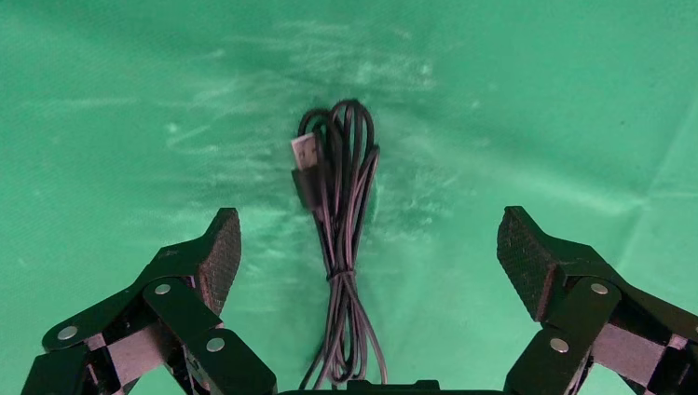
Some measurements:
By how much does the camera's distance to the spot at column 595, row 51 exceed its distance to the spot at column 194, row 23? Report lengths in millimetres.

Subtracting the depth of the spot at column 194, row 23 from that of the spot at column 595, row 51 gives 33 mm.

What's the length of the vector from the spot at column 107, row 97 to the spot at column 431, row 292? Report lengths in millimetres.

distance from the spot at column 107, row 97 to the spot at column 431, row 292 is roughly 177 mm

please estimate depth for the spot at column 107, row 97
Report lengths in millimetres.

The spot at column 107, row 97 has a depth from the camera of 164 mm.

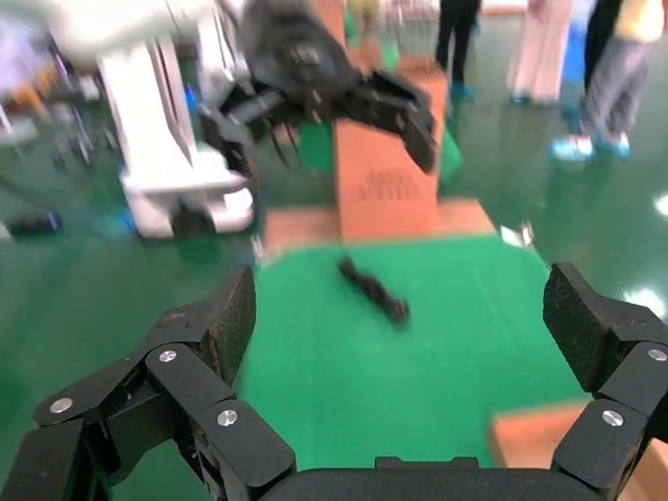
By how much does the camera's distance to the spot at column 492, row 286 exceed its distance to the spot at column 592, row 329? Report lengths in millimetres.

Subtracting the depth of the spot at column 592, row 329 from that of the spot at column 492, row 286 gives 657 mm.

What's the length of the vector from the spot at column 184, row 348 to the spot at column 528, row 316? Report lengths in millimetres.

distance from the spot at column 184, row 348 to the spot at column 528, row 316 is roughly 704 mm

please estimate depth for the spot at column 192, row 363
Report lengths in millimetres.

The spot at column 192, row 363 has a depth from the camera of 99 mm.

